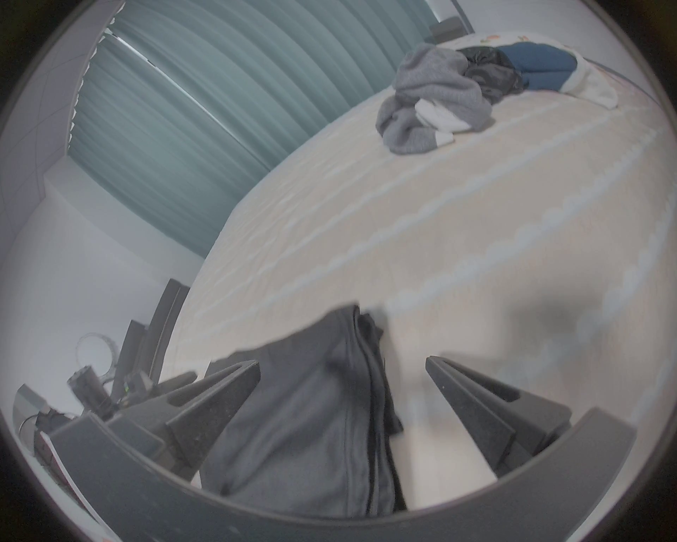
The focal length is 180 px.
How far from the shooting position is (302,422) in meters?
0.115

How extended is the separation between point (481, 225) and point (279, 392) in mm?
219

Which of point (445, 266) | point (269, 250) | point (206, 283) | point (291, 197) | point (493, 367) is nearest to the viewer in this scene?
point (493, 367)

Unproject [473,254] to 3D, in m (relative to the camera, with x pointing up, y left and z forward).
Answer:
(0.013, -0.100, 0.117)

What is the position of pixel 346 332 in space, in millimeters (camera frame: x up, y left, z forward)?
(-44, -6, 131)

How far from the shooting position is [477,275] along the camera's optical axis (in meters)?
0.109

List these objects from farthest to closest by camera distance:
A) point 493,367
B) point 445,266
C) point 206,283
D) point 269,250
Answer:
point 206,283, point 269,250, point 445,266, point 493,367

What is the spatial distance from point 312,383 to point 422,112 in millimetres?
369

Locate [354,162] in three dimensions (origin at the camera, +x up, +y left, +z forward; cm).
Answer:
(21.2, -3.2, 32.1)

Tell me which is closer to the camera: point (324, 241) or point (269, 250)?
point (324, 241)

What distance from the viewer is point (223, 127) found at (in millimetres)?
1019

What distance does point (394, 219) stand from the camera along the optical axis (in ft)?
0.600

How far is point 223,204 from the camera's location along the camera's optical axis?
1572 millimetres

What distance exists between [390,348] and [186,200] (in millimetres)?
2231

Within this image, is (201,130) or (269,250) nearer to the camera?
(269,250)

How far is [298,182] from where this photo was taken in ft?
1.541

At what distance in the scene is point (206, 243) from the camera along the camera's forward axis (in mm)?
1960

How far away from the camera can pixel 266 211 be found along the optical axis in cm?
51.8

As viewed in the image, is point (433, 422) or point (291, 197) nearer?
point (433, 422)

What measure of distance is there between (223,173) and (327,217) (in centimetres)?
164.2

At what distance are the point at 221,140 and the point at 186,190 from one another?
678 mm

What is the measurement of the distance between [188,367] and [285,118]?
1.503 meters

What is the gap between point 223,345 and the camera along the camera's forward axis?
28.2cm
